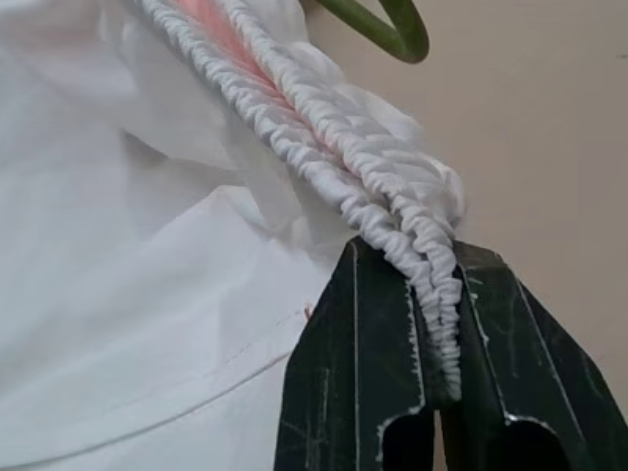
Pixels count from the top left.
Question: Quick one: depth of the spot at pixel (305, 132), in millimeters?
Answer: 89 mm

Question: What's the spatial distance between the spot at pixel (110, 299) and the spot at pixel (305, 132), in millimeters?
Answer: 130 mm

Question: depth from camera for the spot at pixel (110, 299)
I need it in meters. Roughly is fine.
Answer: 0.20 m

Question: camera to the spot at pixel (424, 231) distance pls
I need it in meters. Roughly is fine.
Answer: 0.08 m

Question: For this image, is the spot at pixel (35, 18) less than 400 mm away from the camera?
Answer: yep

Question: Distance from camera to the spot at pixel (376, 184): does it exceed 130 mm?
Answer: nope

